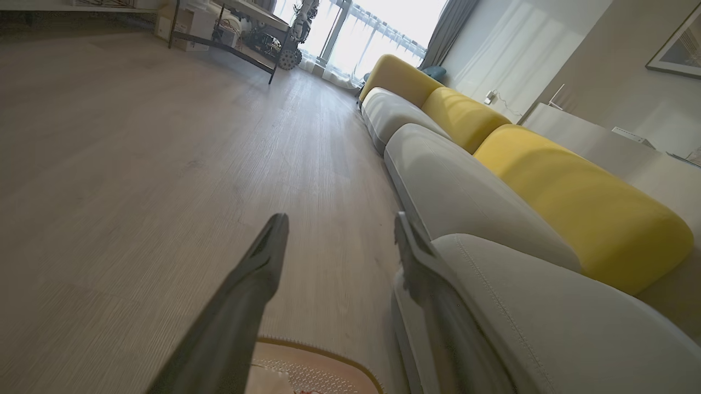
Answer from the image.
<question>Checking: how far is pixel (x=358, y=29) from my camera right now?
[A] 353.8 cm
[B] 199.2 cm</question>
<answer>[A] 353.8 cm</answer>
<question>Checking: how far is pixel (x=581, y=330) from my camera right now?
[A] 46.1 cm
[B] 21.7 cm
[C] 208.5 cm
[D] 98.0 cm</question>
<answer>[A] 46.1 cm</answer>
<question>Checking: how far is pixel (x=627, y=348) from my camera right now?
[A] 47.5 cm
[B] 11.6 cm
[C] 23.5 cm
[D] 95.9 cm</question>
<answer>[A] 47.5 cm</answer>
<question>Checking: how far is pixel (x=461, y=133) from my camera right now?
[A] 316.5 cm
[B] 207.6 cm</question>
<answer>[B] 207.6 cm</answer>
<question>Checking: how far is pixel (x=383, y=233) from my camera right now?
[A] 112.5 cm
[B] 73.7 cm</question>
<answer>[A] 112.5 cm</answer>
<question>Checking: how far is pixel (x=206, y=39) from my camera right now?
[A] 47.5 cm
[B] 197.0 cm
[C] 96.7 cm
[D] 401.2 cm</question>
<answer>[B] 197.0 cm</answer>
